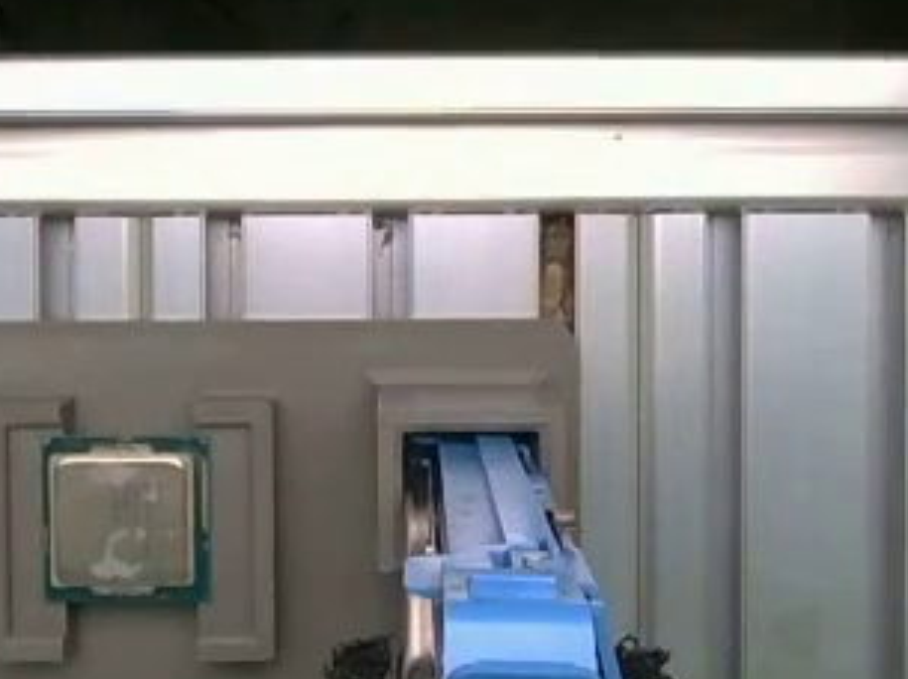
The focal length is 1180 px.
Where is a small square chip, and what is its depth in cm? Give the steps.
Position in the image: (126, 498)
Endpoints: (126, 439), (126, 600)
Size in pixels = 600 − 439 = 161 px
True size ≈ 3.6 cm
Distance = focal length × true size ÷ size in pixels = 1180 × 3.6 ÷ 161 = 26.4 cm
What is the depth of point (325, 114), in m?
0.279
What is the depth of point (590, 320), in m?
0.282
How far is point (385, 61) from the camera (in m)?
0.280
